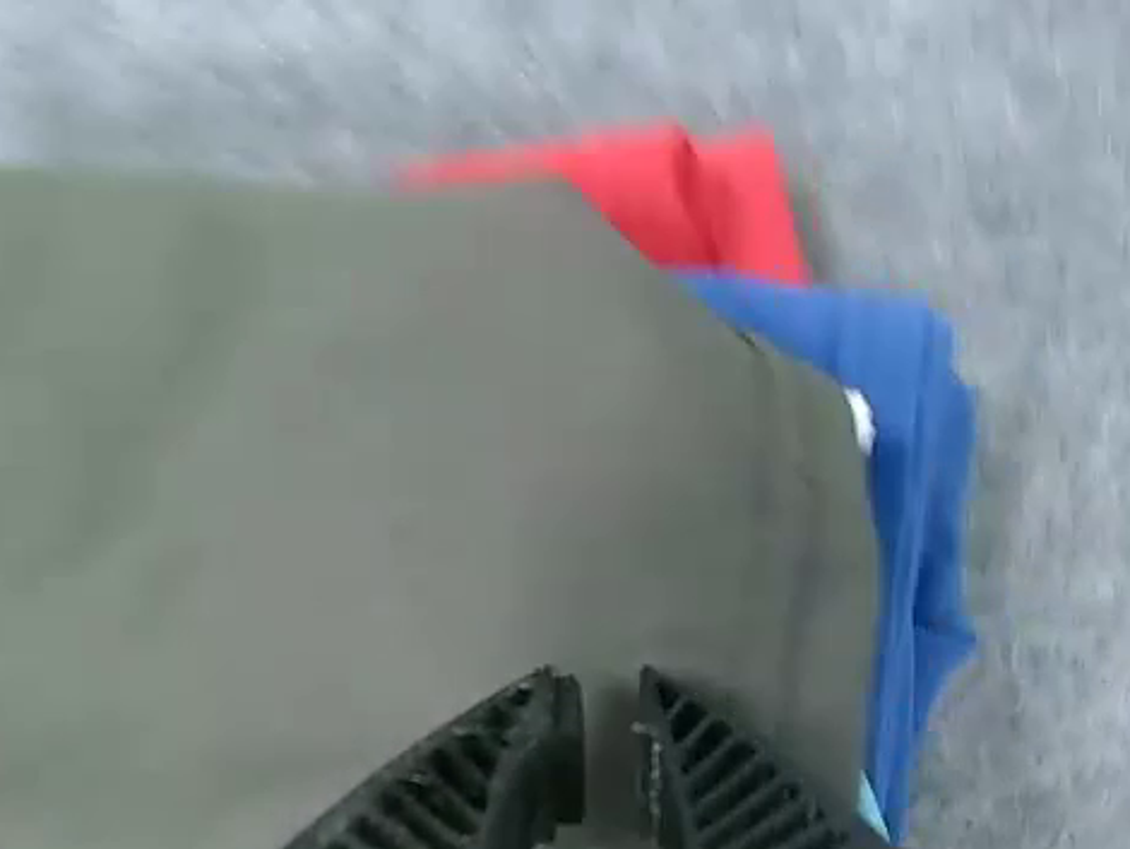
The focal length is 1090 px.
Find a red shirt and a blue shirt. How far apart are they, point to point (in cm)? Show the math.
Red shirt: pixel (659, 181), depth ≈ 21.0 cm
Blue shirt: pixel (912, 479), depth ≈ 19.2 cm
Gap in the image plane ≈ 7.3 cm
Depth gap = 21.0 − 19.2 = 1.8 cm
Total distance = √(gap in the image plane² + depth gap²) = √(7.3² + 1.8²) = 7.5 cm
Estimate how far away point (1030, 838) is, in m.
0.239
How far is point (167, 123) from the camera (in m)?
0.223
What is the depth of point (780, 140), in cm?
23.2
